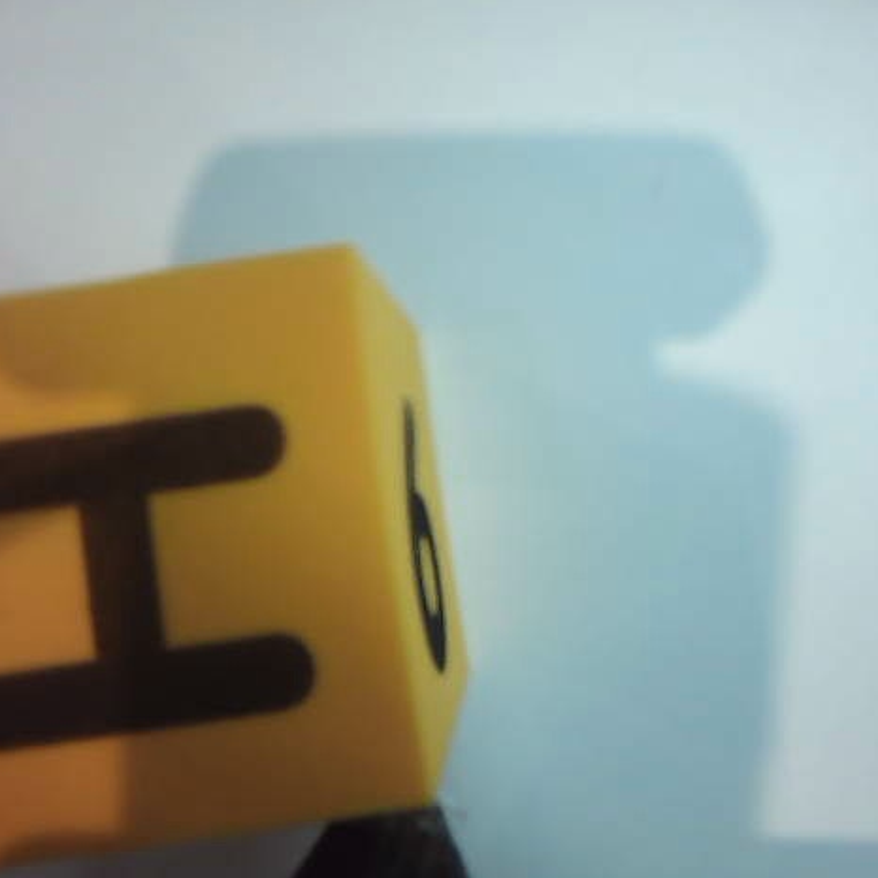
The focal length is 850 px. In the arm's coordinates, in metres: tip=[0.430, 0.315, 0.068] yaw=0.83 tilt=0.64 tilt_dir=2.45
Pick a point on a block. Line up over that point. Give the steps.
Block: pixel (162, 600)
Spot straight below the gripper: (423, 720)
Gap right in the image: about -0.018 m
Gap up in the image: about 0.020 m
Image right, in the arm's axes = (cos(yaw), sin(yaw)) = (cos(0.83), sin(0.83)) = (0.675, 0.738)
Image up, in the arm's axes = (-sin(yaw), cos(yaw)) = (-0.738, 0.675)
Move = gap right * image right + gap up * image up = -0.018 * (0.675, 0.738) + 0.020 * (-0.738, 0.675) = (-0.027, 0.000) m
Target = tip + move = (0.430, 0.315) + (-0.027, 0.000) = (0.403, 0.315) m
Length of the move = sqrt((-0.027)^2 + 0.000^2) = 0.027 m
Lined up to begin with (within 0.02 m)? 0.027 >= 0.02, so no
